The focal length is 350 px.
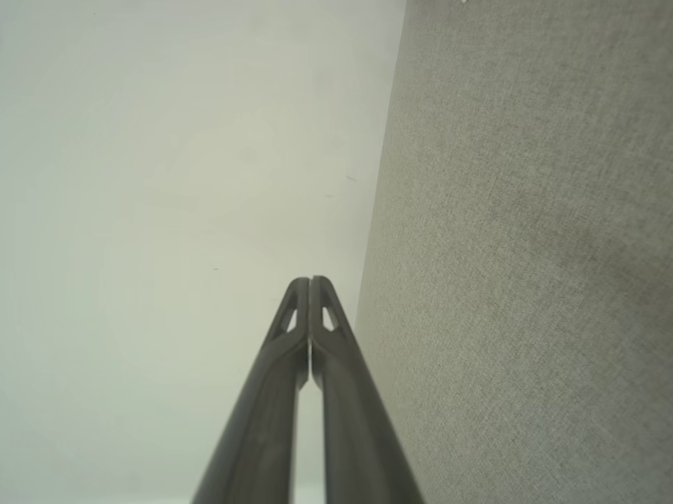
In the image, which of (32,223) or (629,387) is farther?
(32,223)

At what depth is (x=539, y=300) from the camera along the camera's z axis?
0.161 m

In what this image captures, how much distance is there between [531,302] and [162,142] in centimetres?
48.2

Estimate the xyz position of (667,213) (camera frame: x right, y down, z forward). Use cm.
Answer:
(10.8, -1.3, 11.3)

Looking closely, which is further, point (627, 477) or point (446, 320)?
point (446, 320)

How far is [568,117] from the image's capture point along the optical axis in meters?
0.152

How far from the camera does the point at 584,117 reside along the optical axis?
145 millimetres

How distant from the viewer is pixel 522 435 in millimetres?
166

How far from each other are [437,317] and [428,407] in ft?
0.238

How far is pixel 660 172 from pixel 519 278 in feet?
0.241

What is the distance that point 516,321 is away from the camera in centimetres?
17.5

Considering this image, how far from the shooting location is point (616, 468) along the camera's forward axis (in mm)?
121

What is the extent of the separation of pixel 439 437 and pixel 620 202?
0.191m

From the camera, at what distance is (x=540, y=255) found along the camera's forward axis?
0.162m

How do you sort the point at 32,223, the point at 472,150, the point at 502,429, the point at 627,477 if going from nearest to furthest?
the point at 627,477
the point at 502,429
the point at 472,150
the point at 32,223

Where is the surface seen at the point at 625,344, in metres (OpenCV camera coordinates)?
(0.105, 0.033, 0.122)

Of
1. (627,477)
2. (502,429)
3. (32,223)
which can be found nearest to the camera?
(627,477)

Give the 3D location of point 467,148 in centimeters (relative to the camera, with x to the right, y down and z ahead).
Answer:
(8.4, -6.7, 22.9)

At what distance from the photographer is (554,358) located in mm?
151

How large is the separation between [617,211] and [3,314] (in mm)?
693

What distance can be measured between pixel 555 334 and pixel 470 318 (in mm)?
62

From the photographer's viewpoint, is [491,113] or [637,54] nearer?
[637,54]

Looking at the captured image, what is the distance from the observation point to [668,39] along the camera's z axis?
0.375ft
